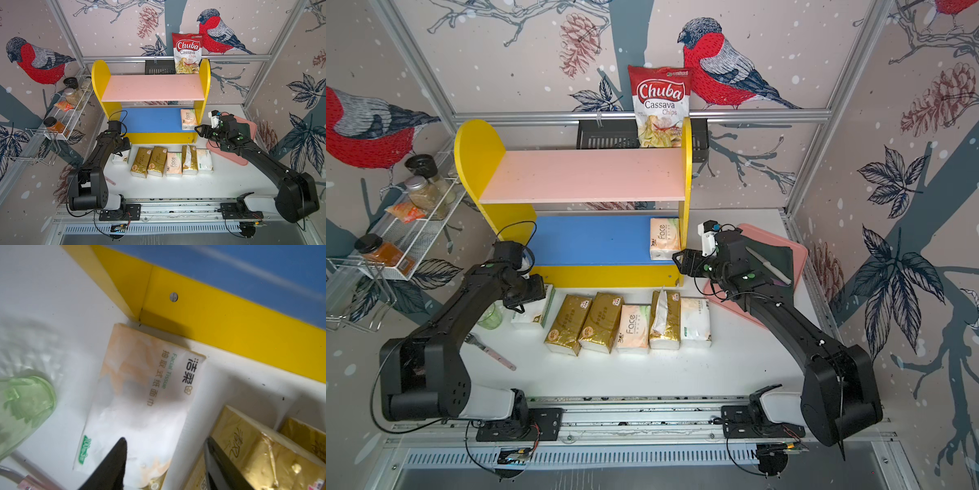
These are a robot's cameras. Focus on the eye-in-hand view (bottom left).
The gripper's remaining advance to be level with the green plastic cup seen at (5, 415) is 1.6 centimeters.
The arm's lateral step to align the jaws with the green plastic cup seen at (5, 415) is 12.5 centimeters left.
